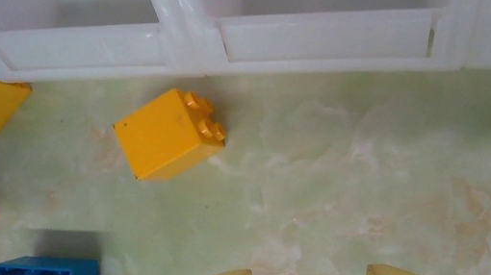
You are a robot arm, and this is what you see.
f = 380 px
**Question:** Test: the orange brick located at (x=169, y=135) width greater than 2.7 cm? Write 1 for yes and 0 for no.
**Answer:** 1

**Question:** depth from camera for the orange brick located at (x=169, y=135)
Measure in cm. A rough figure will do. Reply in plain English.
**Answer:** The orange brick located at (x=169, y=135) has a depth from the camera of 18 cm.

